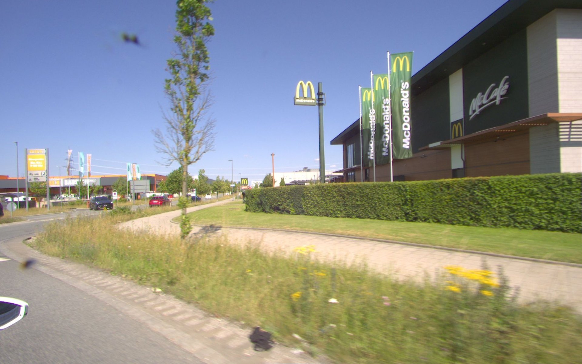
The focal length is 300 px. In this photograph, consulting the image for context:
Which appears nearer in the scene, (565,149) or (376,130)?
(565,149)

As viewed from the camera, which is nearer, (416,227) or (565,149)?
(416,227)

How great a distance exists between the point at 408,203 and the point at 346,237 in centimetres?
458

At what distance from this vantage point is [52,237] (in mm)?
8710

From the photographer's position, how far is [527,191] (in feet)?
30.0

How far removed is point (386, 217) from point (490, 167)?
8.99 m

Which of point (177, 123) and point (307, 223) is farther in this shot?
point (307, 223)

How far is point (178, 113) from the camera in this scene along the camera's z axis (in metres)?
6.40

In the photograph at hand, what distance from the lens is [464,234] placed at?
351 inches

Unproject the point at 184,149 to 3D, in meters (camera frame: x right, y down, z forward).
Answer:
(-2.32, -0.78, 6.46)

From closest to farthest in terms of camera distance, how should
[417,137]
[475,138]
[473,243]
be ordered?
[473,243] < [475,138] < [417,137]

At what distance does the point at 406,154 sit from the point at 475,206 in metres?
9.95

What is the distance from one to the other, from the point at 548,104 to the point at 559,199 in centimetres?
743

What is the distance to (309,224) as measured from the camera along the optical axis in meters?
11.6

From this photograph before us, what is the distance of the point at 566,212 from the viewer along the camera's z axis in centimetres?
855

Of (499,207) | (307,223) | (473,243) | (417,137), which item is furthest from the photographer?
(417,137)

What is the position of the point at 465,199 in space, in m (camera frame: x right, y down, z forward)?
(6.11, 0.40, 10.44)

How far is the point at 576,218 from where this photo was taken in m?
8.41

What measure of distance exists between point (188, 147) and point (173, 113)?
30.5 inches

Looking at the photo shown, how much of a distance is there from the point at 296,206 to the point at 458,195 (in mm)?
8069

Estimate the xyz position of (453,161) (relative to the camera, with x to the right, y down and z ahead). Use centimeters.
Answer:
(1120, -175, 2055)

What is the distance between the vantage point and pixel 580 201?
8.29 meters

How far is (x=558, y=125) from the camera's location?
13.1 m
